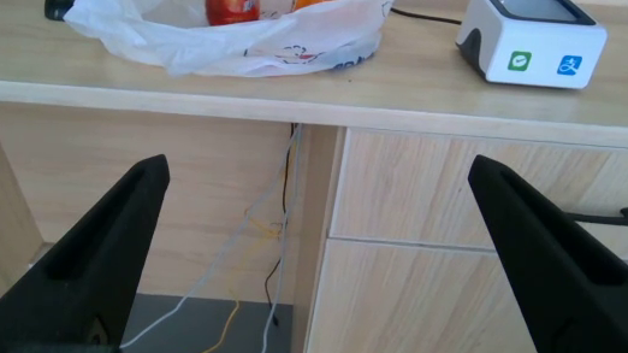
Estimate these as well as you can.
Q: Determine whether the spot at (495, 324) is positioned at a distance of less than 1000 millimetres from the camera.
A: yes
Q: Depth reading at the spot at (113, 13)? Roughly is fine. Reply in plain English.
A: The z-distance from the camera to the spot at (113, 13) is 284 millimetres.
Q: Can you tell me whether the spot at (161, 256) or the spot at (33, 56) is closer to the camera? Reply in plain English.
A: Of the two, the spot at (161, 256) and the spot at (33, 56), the one nearest the camera is the spot at (33, 56).
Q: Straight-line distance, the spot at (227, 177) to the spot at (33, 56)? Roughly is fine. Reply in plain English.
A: The vector from the spot at (227, 177) to the spot at (33, 56) has a length of 614 millimetres.
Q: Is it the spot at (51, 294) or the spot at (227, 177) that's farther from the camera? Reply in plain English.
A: Comparing the spot at (51, 294) with the spot at (227, 177), the object at greater depth is the spot at (227, 177).
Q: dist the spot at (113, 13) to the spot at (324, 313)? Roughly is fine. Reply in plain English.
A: Taking depth into account, the spot at (113, 13) and the spot at (324, 313) are 391 millimetres apart.
